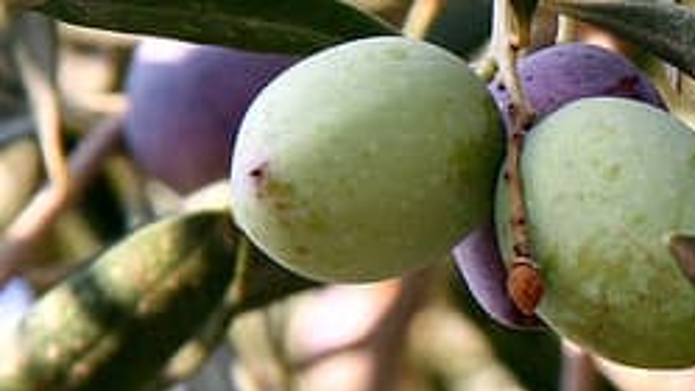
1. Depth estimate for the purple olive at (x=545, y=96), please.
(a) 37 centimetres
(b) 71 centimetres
(a) 37 centimetres
